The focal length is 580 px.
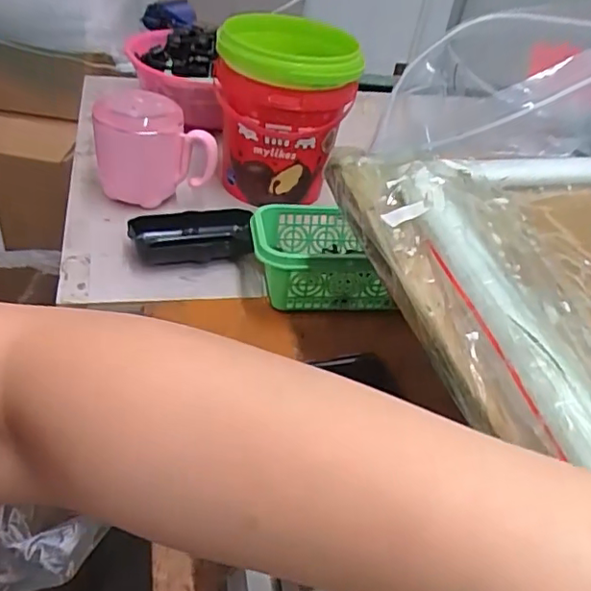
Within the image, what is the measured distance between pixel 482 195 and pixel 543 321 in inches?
4.61

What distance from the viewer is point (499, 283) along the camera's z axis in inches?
10.33

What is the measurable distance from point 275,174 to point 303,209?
8.3 cm

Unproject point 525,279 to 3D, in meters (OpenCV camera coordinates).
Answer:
(0.113, -0.008, 0.284)

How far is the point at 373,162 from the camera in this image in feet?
1.23

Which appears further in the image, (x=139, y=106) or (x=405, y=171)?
(x=139, y=106)

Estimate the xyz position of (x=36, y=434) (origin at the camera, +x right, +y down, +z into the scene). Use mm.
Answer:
(-75, 40, 167)

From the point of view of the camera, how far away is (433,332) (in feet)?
0.85

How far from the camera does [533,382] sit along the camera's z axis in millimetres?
217

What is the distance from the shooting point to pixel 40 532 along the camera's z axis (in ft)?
1.98

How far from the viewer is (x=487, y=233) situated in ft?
1.00

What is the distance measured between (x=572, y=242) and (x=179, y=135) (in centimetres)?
33.8

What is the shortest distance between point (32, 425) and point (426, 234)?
0.701ft

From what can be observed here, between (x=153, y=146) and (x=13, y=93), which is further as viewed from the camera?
(x=13, y=93)

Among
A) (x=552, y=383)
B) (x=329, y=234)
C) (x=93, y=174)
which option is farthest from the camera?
(x=93, y=174)

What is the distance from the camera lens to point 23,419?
0.550 feet

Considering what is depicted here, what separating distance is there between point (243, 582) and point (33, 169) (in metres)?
1.47

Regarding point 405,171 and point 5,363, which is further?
point 405,171

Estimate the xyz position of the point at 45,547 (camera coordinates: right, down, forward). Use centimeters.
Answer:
(-25.7, 25.9, 59.4)

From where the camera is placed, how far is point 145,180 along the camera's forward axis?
541 mm

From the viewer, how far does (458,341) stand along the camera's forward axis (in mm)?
248

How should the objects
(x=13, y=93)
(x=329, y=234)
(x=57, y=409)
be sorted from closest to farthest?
1. (x=57, y=409)
2. (x=329, y=234)
3. (x=13, y=93)

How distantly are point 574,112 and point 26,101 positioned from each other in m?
1.12
